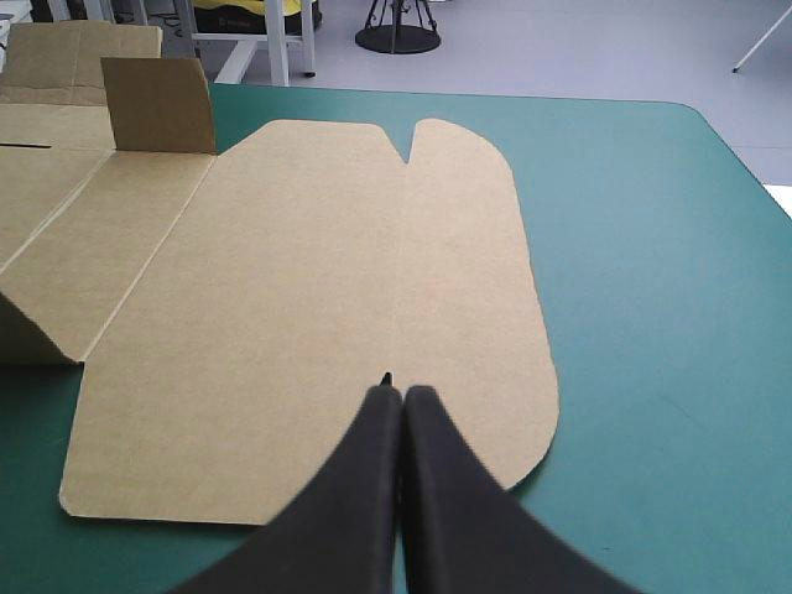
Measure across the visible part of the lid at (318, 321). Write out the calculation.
Actual span ≈ 27.3 cm
Endpoints: (110, 323), (542, 320)
Apparent span = √((542 − 110)² + (323 − 320)²) = 432 px
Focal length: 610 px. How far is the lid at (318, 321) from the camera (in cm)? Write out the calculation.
Distance from the camera = focal length × actual span / apparent span = 610 × 27.3 / 432 = 38.5 cm
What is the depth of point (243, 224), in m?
0.472
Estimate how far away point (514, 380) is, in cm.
35.9
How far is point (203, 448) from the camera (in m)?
0.312
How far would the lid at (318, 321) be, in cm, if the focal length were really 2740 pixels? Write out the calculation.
Distance from the camera = focal length × actual span / apparent span = 2740 × 27.3 / 432 = 173.2 cm
